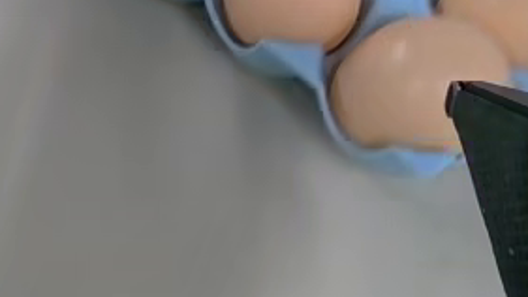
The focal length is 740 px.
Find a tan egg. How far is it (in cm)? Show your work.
Position in the image: (391, 83)
Opposite edges: (419, 19), (419, 147)
Size in pixels = 147 - 19 = 128 px
Physical size ≈ 3.8 cm
Distance = focal length * physical size / size in pixels = 740 * 3.8 / 128 = 22.0 cm
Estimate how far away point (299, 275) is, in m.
0.201
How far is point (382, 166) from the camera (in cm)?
23.0
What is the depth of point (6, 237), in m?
0.207
